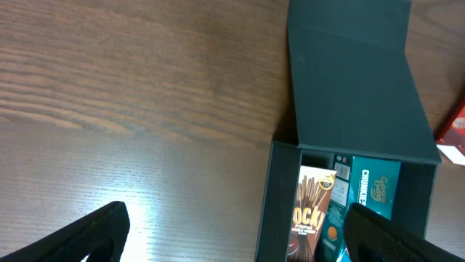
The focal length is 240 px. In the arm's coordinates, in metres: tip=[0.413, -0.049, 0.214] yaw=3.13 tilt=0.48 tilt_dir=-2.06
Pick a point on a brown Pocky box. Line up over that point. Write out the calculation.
Brown Pocky box: at (315, 177)
Where the gripper would land: (194, 151)
Offset right in the picture ≈ 0.157 m
Offset up in the picture ≈ -0.035 m
Picture right, in the arm's axes = (cos(yaw), sin(yaw)) = (cos(3.13), sin(3.13)) = (-1.000, 0.012)
Picture up, in the arm's axes = (-sin(yaw), cos(yaw)) = (-0.012, -1.000)
Move = offset right · picture right + offset up · picture up = 0.157 · (-1.000, 0.012) + (-0.035) · (-0.012, -1.000) = (-0.157, 0.037) m
New position = tip + move = (0.413, -0.049) + (-0.157, 0.037) = (0.256, -0.012) m
Length of the move = √((-0.157)² + 0.037²) = 0.161 m
Lined up before the move (within 0.02 m)? 0.161 ≥ 0.02, so no
